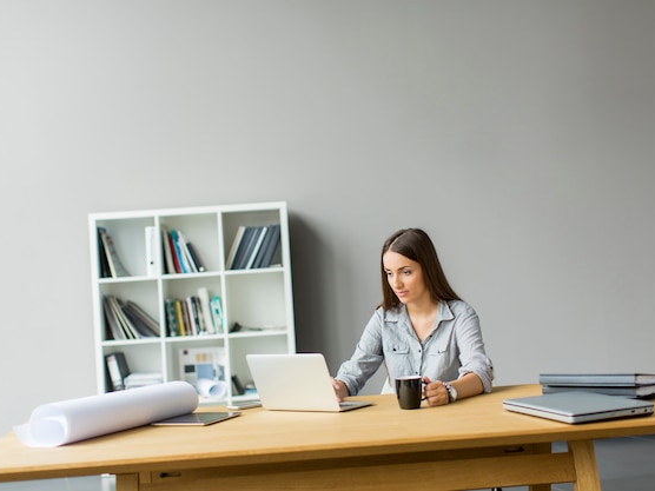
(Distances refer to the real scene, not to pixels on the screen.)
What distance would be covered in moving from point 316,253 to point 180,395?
2699 millimetres

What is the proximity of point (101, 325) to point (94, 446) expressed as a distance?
8.66 ft

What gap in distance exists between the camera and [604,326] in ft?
17.2

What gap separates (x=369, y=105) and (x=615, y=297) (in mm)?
1960

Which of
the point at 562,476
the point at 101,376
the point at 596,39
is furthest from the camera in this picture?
the point at 596,39

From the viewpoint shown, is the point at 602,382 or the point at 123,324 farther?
the point at 123,324

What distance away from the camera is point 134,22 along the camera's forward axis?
5088 millimetres

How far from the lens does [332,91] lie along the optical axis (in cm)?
515

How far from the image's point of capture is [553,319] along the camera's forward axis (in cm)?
521

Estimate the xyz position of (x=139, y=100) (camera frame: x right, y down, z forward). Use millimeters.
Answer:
(-1145, -883, 5065)

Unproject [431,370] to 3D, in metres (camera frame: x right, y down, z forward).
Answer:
(0.37, 0.45, 3.00)

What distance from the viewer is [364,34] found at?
5200 mm

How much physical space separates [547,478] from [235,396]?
9.04 feet

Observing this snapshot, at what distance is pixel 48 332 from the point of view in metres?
4.94

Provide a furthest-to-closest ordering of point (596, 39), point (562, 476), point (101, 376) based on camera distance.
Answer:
point (596, 39), point (101, 376), point (562, 476)

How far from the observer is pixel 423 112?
520cm

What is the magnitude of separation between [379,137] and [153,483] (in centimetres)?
349

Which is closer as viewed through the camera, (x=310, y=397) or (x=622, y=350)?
(x=310, y=397)

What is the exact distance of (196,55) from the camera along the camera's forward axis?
16.7 ft

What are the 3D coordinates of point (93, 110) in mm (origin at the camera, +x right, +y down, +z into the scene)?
(-1419, -822, 5041)

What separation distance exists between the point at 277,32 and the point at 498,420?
3.61 meters

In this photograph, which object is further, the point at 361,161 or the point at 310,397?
the point at 361,161

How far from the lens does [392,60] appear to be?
5202 millimetres
